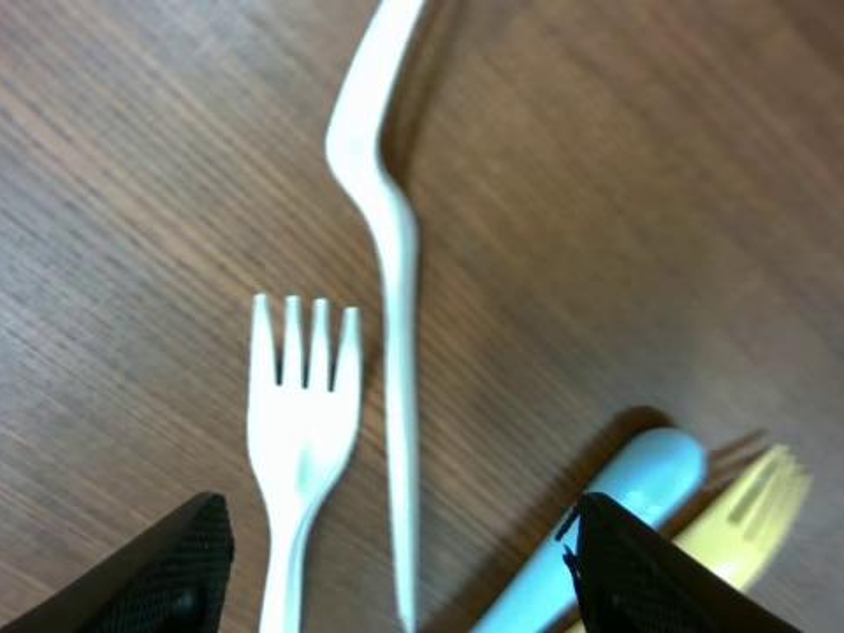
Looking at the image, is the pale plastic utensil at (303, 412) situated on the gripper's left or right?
left
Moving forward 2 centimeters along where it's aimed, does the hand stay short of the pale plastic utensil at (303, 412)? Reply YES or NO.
YES
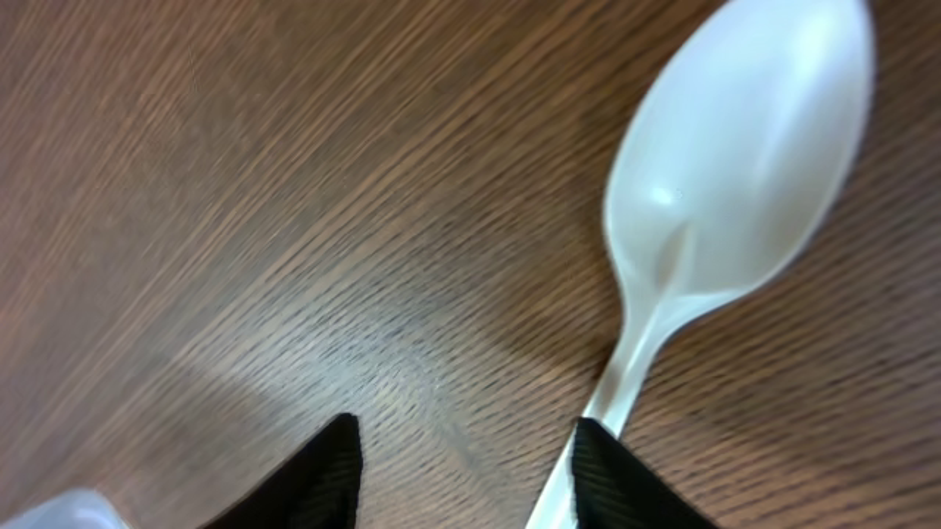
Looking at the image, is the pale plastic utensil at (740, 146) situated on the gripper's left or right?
right
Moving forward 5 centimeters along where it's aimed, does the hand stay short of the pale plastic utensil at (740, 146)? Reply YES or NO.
NO
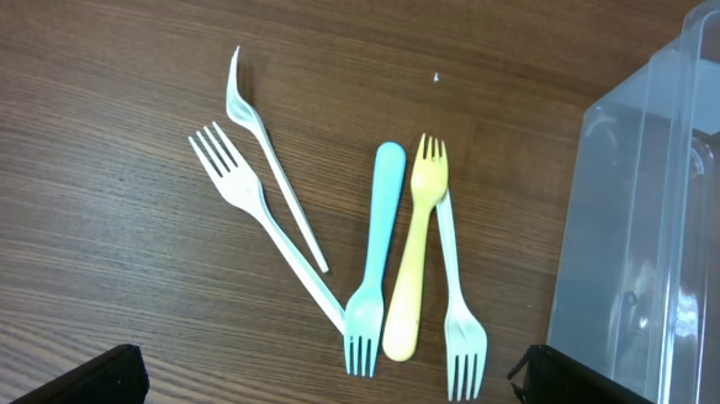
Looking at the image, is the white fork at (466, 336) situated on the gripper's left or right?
right
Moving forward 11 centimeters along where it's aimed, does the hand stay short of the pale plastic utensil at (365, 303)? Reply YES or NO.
YES
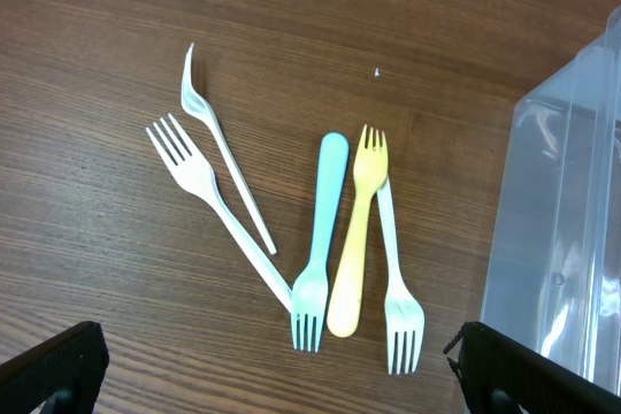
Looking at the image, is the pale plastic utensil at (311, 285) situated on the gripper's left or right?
right
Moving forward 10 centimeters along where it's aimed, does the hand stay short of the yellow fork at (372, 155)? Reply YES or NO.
YES
